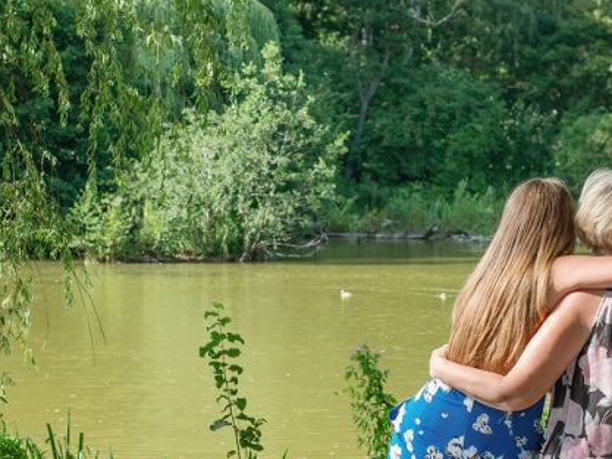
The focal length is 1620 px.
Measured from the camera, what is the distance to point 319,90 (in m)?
36.9

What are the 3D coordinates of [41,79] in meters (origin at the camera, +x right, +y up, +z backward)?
(-1.11, 0.63, -6.76)

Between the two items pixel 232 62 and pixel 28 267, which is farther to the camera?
pixel 232 62

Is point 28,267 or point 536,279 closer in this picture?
point 536,279

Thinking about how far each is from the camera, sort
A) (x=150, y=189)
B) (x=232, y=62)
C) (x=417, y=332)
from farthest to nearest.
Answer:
(x=232, y=62) > (x=150, y=189) > (x=417, y=332)

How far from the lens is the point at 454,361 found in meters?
3.50

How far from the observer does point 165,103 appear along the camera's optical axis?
23.6ft

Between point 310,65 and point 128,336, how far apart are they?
71.8ft

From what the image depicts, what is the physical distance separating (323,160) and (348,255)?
7.87ft

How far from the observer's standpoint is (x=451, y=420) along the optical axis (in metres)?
3.54

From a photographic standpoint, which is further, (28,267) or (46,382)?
(46,382)

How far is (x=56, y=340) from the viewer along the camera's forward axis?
1588 centimetres

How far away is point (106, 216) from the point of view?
26679mm

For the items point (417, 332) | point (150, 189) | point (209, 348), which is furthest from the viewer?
point (150, 189)

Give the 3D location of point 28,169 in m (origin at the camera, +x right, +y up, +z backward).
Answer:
(-1.12, 0.24, -6.49)

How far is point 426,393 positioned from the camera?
3.61m

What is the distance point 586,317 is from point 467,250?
29.6 metres

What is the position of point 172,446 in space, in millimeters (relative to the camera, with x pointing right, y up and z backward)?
(-871, -1413, -10550)

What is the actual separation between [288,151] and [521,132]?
41.7ft

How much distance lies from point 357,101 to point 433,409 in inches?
1459

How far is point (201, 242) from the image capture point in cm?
2896

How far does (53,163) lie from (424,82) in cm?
3436

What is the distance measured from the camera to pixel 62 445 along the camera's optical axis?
10.6 meters
